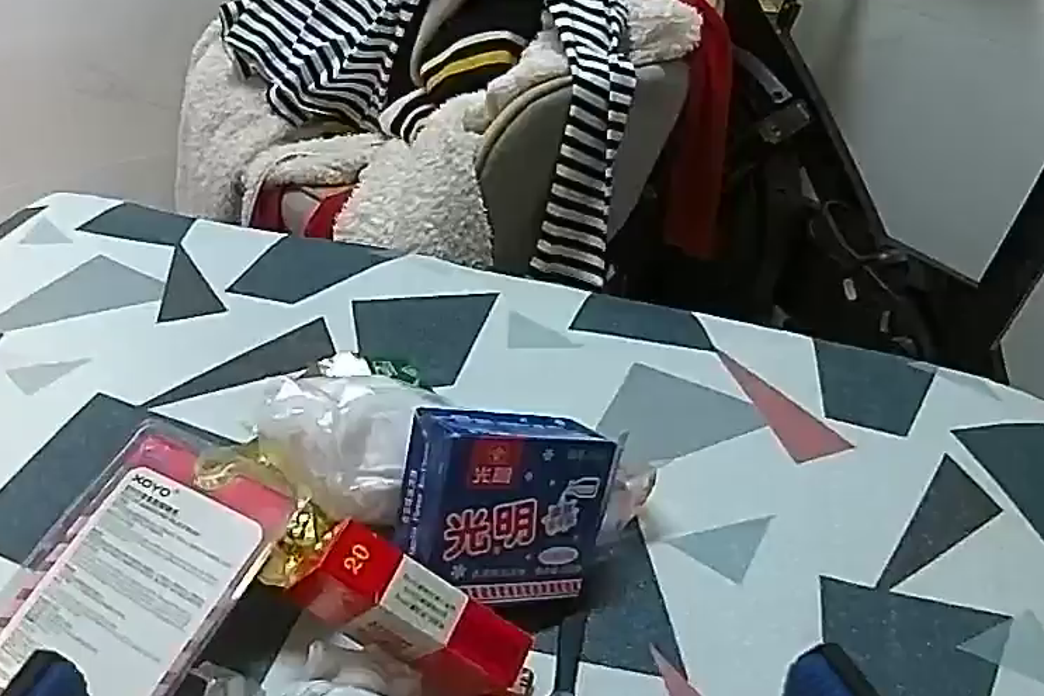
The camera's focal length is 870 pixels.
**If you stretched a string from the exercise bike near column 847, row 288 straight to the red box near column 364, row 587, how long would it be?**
My estimate is 76.8cm.

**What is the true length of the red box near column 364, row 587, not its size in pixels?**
My estimate is 8.7cm.

